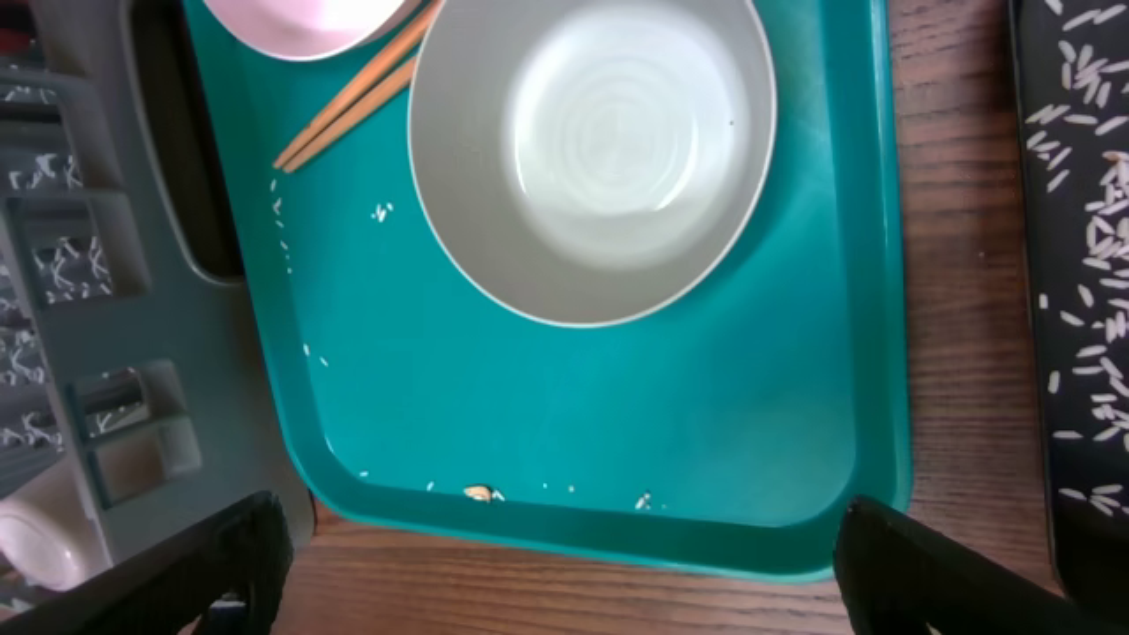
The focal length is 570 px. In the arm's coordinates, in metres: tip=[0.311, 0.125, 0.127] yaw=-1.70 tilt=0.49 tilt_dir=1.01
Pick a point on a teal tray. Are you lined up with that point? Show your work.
Teal tray: pixel (724, 406)
Going straight down, the gripper lands at: (717, 336)
Offset right in the picture ~ 0.004 m
Offset up in the picture ~ -0.027 m
Picture right, in the arm's axes = (cos(yaw), sin(yaw)) = (cos(-1.70), sin(-1.70)) = (-0.129, -0.992)
Picture up, in the arm's axes = (-sin(yaw), cos(yaw)) = (0.992, -0.129)
Move = offset right * picture right + offset up * picture up = 0.004 * (-0.129, -0.992) + (-0.027) * (0.992, -0.129) = (-0.027, 0.000) m
Target = tip + move = (0.311, 0.125) + (-0.027, 0.000) = (0.284, 0.125) m
Distance to move = sqrt((-0.027)**2 + 0.000**2) = 0.027 m
Lined up (within 0.02 m)? 0.027 >= 0.02, so no
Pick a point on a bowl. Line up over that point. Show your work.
Bowl: pixel (593, 106)
Going straight down, the gripper lands at: (717, 336)
Offset right in the picture ~ -0.051 m
Offset up in the picture ~ 0.082 m
Picture right, in the arm's axes = (cos(yaw), sin(yaw)) = (cos(-1.70), sin(-1.70)) = (-0.129, -0.992)
Picture up, in the arm's axes = (-sin(yaw), cos(yaw)) = (0.992, -0.129)
Move = offset right * picture right + offset up * picture up = -0.051 * (-0.129, -0.992) + 0.082 * (0.992, -0.129) = (0.088, 0.040) m
Target = tip + move = (0.311, 0.125) + (0.088, 0.040) = (0.399, 0.165) m
Distance to move = sqrt(0.088**2 + 0.040**2) = 0.097 m
Already lined up (within 0.02 m)? 0.097 >= 0.02, so no
